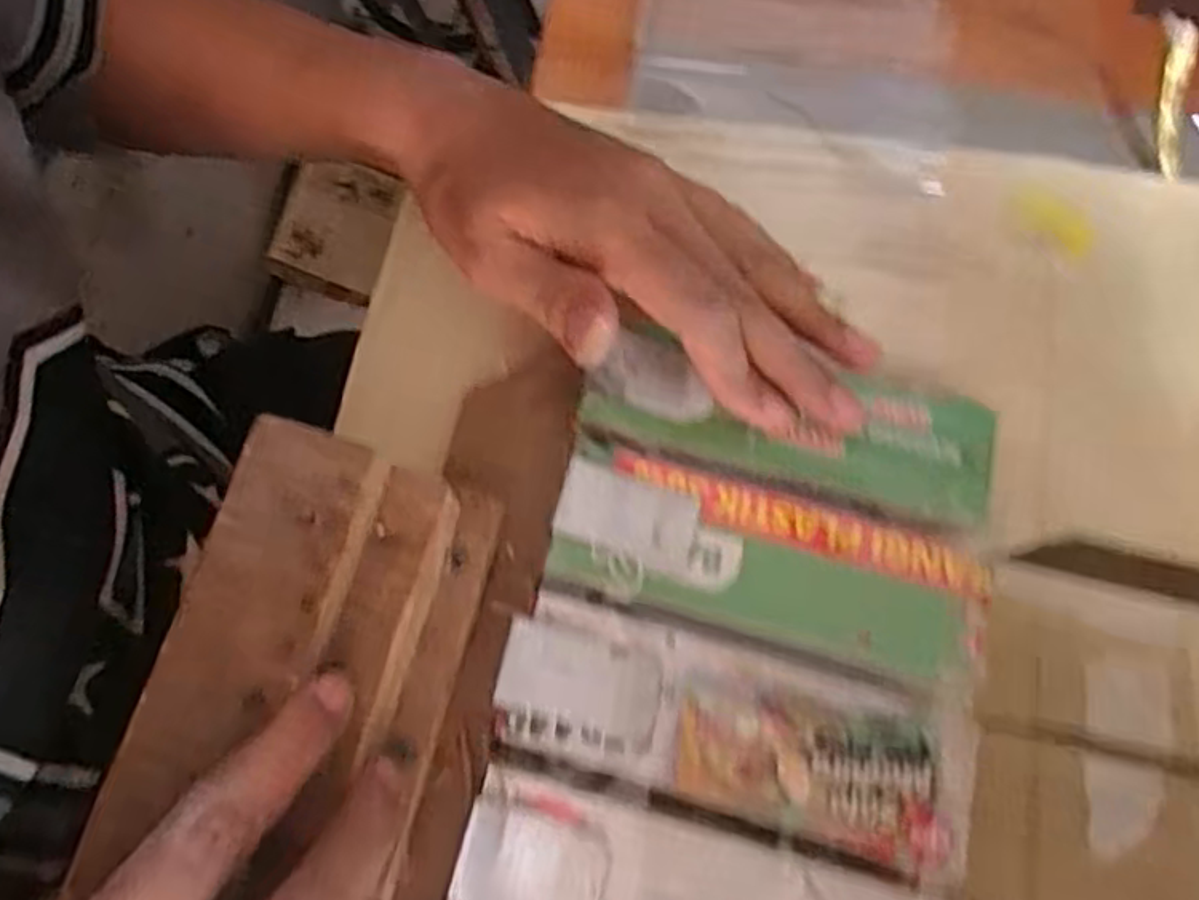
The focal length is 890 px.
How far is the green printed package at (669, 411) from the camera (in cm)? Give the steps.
Edge pixels: (587, 377), (993, 477)
True size: about 14.1 cm
Size in the image = sqrt((993 - 587)^2 + (477 - 377)^2) = 418 px
Depth = focal length * true size / size in the image = 890 * 14.1 / 418 = 30.0 cm
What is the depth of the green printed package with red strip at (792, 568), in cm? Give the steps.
Edge pixels: (556, 505), (977, 632)
True size: about 14.1 cm
Size in the image = sqrt((977 - 556)^2 + (632 - 505)^2) = 440 px
Depth = focal length * true size / size in the image = 890 * 14.1 / 440 = 28.5 cm
